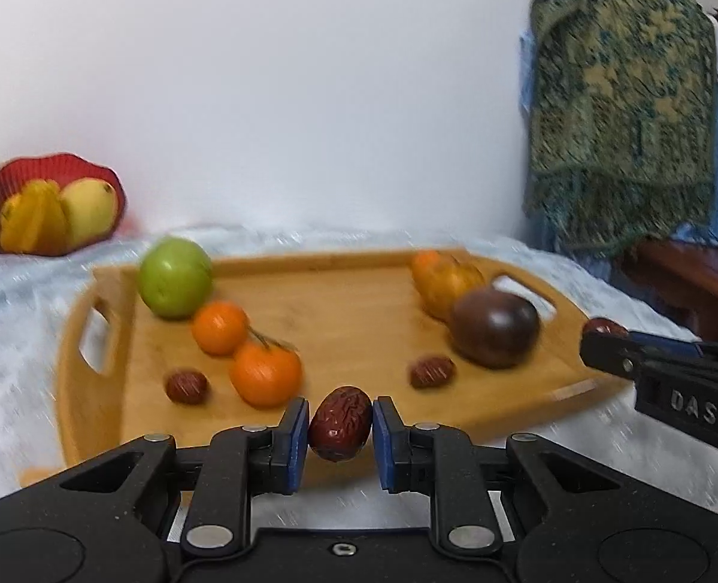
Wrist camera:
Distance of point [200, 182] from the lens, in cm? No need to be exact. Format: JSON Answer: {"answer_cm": 66}
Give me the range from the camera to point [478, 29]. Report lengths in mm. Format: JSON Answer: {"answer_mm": 685}
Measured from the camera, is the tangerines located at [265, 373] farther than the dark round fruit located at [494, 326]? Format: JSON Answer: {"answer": false}
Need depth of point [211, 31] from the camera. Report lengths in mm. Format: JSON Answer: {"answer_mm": 570}
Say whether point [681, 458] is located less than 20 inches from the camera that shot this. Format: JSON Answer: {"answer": true}
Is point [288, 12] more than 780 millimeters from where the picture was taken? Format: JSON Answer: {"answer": false}
